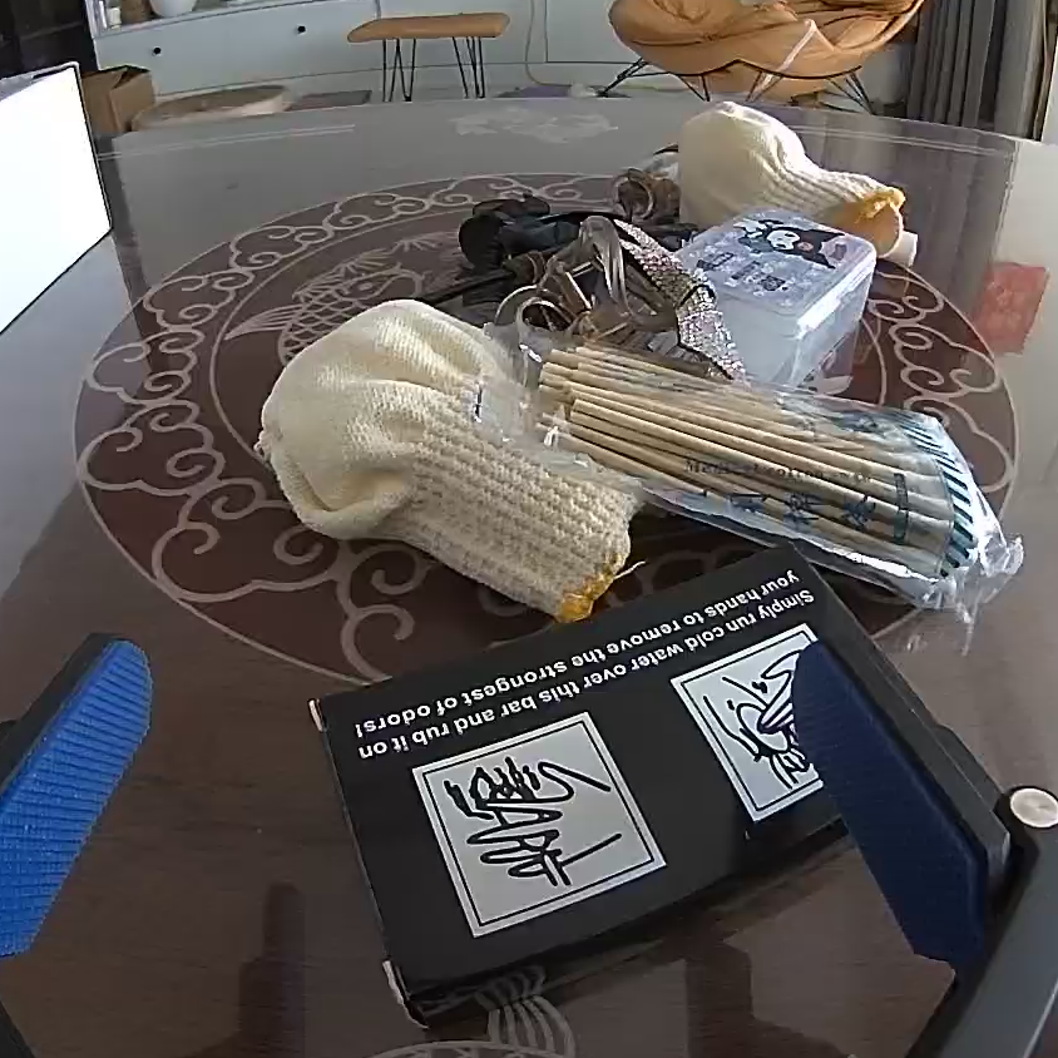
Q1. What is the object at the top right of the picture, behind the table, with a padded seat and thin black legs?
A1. It is a round, cushioned orange-tan chair.

Q2. Can you tell how far the cream knitted glove at pixel (x=434, y=454) is from the camera (mm)?
A2. About 173 millimeters from the camera.

Q3. Width across the cream knitted glove at pixel (x=434, y=454), please. (Unit: mm)
A3. I'd put it at 56 millimeters.

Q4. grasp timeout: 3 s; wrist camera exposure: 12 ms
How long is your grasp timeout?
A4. 3 seconds

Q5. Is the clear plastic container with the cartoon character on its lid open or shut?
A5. The container is shut, with its lid on.

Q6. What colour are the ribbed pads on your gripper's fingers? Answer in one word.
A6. Blue

